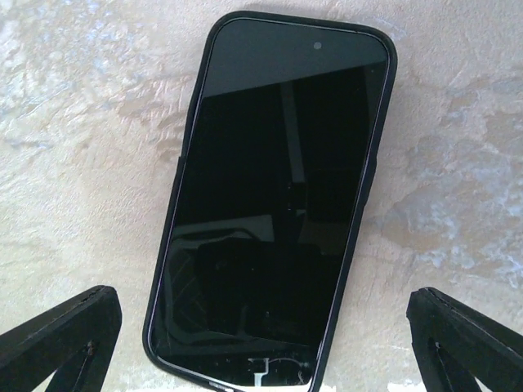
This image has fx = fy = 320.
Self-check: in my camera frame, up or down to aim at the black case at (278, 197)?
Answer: up
